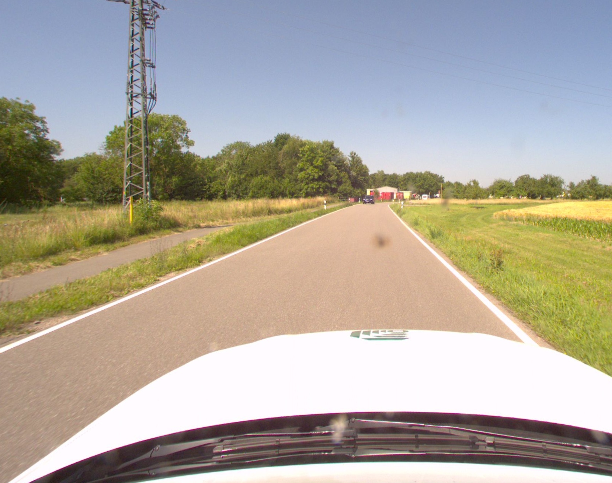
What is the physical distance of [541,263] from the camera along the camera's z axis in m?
10.9

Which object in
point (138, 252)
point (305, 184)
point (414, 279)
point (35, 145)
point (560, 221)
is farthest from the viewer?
point (305, 184)

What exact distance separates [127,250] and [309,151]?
219 feet

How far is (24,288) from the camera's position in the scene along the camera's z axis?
8484 millimetres

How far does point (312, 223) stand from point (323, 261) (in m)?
12.4

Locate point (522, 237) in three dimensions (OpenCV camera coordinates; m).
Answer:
(11.24, -0.08, 16.97)

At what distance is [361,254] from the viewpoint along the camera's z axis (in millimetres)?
9254

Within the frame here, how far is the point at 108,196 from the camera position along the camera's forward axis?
6025 cm

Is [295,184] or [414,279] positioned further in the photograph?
[295,184]

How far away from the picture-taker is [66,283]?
8.00 metres

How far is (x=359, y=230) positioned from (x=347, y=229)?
713 millimetres

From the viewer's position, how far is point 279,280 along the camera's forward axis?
22.5 feet

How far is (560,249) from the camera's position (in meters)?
13.2

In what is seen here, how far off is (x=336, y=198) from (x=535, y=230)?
52176mm

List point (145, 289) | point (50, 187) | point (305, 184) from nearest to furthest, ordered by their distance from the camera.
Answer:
point (145, 289) → point (50, 187) → point (305, 184)

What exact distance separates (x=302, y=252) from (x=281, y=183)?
6725 cm

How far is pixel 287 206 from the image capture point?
124 ft

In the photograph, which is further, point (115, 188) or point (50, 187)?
point (115, 188)

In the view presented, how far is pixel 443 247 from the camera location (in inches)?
378

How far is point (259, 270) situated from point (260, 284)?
1269 millimetres

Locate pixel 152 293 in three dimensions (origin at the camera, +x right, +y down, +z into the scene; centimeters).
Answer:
(-238, 78, 651)

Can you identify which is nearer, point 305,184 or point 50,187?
point 50,187

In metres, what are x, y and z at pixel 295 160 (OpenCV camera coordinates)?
(-1.78, -17.78, 79.47)
